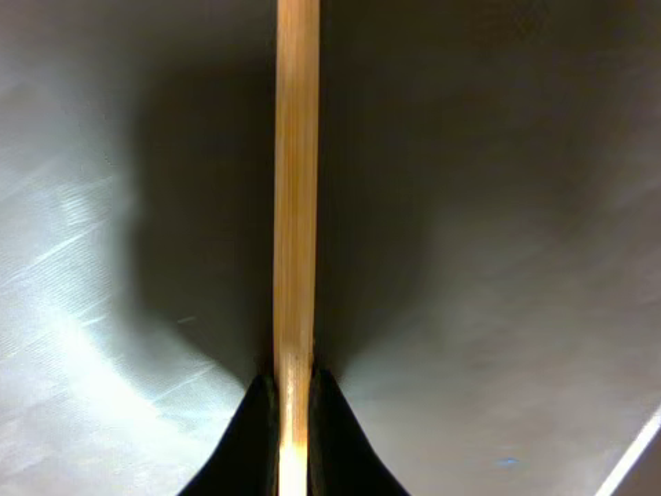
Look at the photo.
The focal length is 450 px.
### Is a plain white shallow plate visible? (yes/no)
no

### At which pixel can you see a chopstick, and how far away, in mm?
(295, 181), 80 millimeters

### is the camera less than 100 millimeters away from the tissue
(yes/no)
This image doesn't seem to have a tissue in it.

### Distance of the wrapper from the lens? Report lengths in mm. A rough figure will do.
I can't tell, because I don't see any wrapper.

